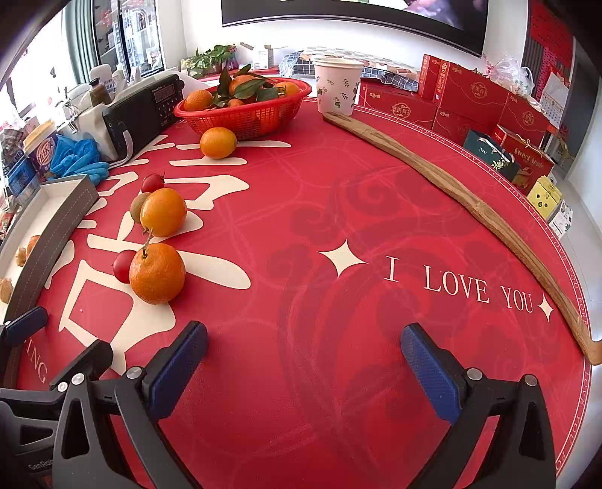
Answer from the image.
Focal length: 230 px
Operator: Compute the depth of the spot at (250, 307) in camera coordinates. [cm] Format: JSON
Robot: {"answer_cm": 12.0}
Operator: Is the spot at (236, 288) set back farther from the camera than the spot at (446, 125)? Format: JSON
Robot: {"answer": false}
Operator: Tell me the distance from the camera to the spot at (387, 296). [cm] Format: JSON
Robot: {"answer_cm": 12.4}
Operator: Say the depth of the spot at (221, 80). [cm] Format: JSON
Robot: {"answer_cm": 18.4}
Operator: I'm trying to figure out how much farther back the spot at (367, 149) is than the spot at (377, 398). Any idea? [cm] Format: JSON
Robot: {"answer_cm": 13.0}
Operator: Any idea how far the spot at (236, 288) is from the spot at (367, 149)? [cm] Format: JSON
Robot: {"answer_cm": 19.4}
